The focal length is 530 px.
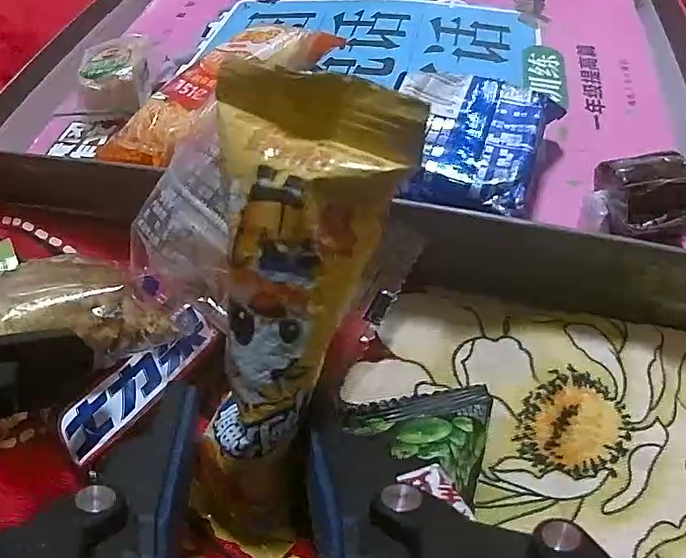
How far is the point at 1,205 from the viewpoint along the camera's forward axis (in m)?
0.20

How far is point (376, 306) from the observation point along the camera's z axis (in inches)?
5.58

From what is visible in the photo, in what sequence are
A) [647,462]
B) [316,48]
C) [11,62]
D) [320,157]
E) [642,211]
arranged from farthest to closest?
1. [11,62]
2. [316,48]
3. [642,211]
4. [647,462]
5. [320,157]

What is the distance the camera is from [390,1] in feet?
0.83

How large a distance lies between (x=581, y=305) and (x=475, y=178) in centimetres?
4.9

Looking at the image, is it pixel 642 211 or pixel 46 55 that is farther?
pixel 46 55

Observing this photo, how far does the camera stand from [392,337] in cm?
15.0

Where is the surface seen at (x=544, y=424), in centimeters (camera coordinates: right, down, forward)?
(5.3, 3.7, 12.7)

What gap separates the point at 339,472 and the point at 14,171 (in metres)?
0.17

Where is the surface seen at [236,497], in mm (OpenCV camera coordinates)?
(-22, 48, 109)

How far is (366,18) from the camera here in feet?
0.80

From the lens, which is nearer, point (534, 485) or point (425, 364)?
point (534, 485)

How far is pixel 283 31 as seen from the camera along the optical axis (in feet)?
0.64

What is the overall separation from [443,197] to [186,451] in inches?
3.88

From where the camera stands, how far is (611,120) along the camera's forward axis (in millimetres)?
189

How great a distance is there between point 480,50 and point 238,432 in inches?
7.84

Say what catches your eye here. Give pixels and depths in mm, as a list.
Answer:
- white-lettered bar (140, 399): 120 mm
- green packet (430, 425): 120 mm
- blue packet (482, 157): 152 mm
- tray (586, 274): 136 mm
- gold snack packet (300, 261): 83 mm
- dark wrapped cake (651, 187): 137 mm

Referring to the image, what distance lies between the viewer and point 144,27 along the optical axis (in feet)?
0.89
